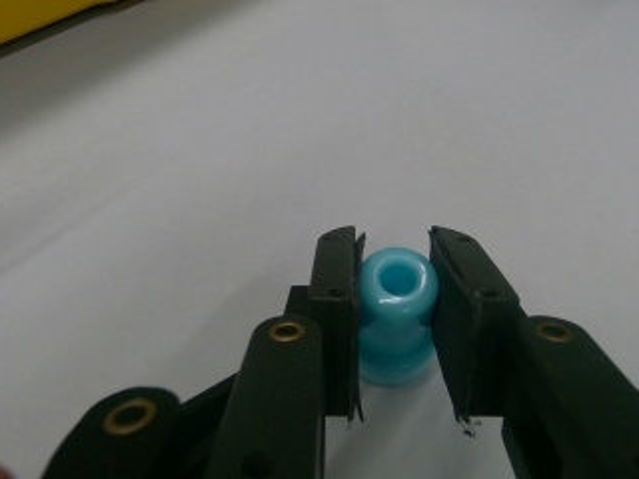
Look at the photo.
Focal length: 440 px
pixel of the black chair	no black chair visible
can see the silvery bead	no
